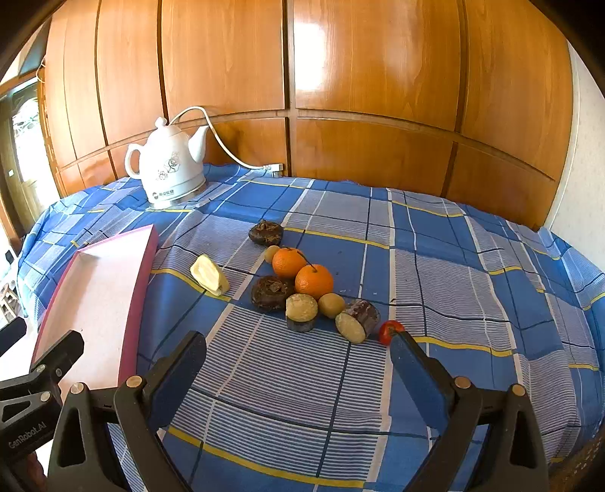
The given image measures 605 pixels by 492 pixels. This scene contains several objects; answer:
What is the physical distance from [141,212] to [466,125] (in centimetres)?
76.3

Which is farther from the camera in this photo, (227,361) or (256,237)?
(256,237)

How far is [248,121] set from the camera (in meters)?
0.487

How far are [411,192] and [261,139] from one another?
1.275 feet

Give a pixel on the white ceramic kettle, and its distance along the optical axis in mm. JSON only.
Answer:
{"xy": [170, 167], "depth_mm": 396}

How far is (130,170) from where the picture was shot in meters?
0.432

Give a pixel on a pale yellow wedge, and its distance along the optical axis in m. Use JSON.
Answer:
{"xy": [209, 279], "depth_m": 0.246}

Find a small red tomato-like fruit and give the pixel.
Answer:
[390, 331]

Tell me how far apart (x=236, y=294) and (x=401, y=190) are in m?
0.434

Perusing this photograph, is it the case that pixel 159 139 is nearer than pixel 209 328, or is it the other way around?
pixel 209 328

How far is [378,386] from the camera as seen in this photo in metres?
0.176

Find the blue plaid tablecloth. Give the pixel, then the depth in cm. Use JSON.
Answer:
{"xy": [435, 235], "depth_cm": 35.3}

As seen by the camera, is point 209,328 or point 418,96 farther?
point 418,96

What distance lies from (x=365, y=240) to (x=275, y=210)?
16.5cm

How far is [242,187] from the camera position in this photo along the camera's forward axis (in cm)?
47.8

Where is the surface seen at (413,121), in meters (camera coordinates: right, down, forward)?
(0.251, -0.311, 0.388)

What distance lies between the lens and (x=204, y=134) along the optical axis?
412 mm

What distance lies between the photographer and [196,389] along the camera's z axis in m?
0.170

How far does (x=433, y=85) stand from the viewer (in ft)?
1.042

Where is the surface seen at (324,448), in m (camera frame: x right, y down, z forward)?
(0.020, 0.134, 0.130)

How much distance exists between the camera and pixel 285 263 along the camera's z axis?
0.259 metres
